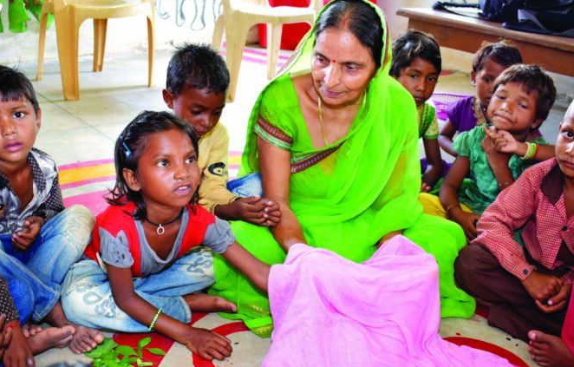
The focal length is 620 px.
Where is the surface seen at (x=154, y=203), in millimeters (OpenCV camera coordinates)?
(-434, 65, 2002)

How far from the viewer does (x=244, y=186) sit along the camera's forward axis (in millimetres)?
2571

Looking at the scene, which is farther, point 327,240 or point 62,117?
point 62,117

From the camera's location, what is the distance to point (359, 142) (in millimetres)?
2345

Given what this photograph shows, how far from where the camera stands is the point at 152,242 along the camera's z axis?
206 cm

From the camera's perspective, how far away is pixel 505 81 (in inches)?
112

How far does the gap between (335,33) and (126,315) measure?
1184mm

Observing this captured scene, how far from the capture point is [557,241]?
2341 millimetres

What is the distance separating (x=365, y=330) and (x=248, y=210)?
63 cm

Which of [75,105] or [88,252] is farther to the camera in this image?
[75,105]

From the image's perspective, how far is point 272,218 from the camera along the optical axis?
2.25m

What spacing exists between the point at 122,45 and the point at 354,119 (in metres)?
4.54

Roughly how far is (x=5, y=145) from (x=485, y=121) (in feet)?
7.57

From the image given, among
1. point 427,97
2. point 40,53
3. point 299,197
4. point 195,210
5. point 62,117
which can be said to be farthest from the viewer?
point 40,53

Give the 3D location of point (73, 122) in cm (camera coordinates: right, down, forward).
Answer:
(-148, -42, 420)

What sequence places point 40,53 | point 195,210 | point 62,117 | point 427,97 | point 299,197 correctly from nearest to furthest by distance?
point 195,210, point 299,197, point 427,97, point 62,117, point 40,53

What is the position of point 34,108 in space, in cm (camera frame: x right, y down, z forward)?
(-84, -25, 203)

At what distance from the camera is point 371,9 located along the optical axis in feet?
7.13

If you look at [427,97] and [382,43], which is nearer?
[382,43]

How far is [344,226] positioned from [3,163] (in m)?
1.25

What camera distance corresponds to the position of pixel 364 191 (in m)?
2.40

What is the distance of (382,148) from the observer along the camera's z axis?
236 centimetres

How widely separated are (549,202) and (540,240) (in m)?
0.15
